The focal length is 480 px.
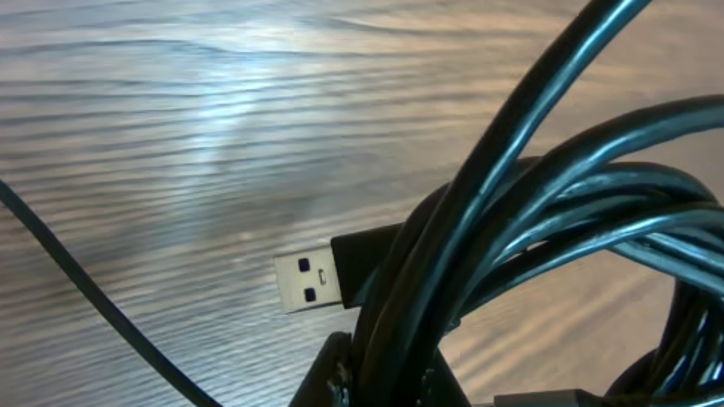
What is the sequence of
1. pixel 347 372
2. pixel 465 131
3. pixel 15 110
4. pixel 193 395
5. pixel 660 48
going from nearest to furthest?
1. pixel 347 372
2. pixel 15 110
3. pixel 193 395
4. pixel 465 131
5. pixel 660 48

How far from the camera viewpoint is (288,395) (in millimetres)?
211

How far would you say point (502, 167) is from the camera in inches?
3.02

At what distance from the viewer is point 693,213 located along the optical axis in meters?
0.10

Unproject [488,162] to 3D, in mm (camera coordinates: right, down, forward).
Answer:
(21, -7, 77)

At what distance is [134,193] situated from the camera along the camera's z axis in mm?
181

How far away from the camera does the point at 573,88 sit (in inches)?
10.37

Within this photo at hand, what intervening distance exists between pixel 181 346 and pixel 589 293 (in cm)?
22.3

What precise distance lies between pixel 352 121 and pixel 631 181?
0.446ft

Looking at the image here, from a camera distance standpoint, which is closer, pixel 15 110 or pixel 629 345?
pixel 15 110

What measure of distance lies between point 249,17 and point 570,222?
0.500ft

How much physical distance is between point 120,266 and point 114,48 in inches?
3.10

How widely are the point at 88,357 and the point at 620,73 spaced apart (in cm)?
30.3

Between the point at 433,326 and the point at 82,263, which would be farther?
the point at 82,263

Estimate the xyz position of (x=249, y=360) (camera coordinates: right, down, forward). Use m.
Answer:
(-0.046, 0.064, 0.203)

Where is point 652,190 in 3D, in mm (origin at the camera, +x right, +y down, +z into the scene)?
(61, -3, 97)

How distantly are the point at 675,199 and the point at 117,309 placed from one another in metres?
0.18

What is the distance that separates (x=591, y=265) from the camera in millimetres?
279

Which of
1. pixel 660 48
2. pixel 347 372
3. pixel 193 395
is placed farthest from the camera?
pixel 660 48

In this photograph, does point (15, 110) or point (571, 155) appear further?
point (15, 110)

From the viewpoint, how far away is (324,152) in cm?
20.9

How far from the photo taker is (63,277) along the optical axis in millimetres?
175

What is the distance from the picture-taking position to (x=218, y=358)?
19.8cm
